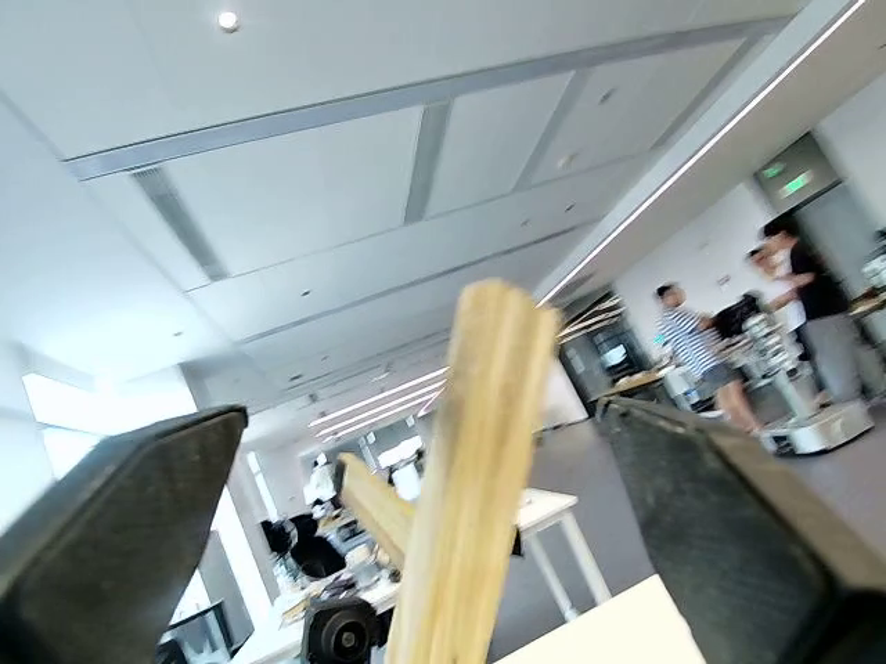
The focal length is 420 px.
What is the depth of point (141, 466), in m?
0.07
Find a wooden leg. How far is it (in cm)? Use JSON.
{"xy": [471, 471], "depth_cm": 8.3}
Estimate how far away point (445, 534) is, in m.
0.08
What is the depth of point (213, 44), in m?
1.31
